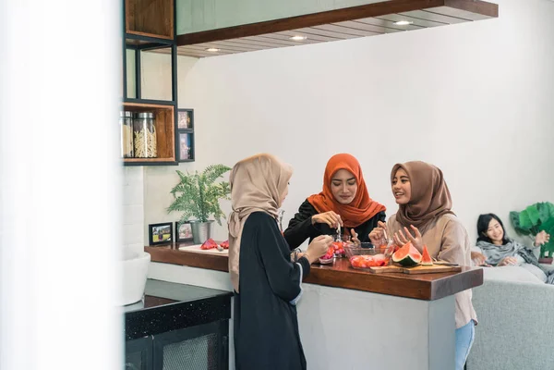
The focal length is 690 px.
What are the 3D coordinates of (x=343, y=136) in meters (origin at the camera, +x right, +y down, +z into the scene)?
(0.52, -0.38, 5.38)

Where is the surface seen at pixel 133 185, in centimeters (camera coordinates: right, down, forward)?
(-75, 0, 362)

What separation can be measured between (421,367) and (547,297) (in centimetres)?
184

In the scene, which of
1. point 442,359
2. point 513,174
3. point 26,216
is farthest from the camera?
point 513,174

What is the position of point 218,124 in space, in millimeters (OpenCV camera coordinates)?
(-400, -413, 4707)

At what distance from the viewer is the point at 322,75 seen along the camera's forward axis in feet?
17.3

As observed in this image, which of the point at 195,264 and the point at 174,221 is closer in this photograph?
the point at 195,264

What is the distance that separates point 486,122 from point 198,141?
338 cm

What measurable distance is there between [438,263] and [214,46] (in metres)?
1.82

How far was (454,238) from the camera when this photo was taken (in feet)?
9.95

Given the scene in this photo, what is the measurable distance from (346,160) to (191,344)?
1383mm

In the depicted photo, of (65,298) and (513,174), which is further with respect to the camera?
(513,174)

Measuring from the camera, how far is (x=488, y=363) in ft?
14.4

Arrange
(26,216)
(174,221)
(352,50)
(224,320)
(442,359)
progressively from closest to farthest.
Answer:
(26,216) → (442,359) → (224,320) → (174,221) → (352,50)

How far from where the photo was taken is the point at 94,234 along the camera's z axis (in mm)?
435

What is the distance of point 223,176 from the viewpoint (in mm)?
4746

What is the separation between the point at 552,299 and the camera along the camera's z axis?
4.13m

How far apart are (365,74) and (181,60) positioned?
178cm

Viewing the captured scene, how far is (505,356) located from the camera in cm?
431

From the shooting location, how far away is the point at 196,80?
4426 mm

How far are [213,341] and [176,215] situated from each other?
114cm

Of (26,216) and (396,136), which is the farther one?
(396,136)

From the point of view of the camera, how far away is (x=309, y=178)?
5207 mm
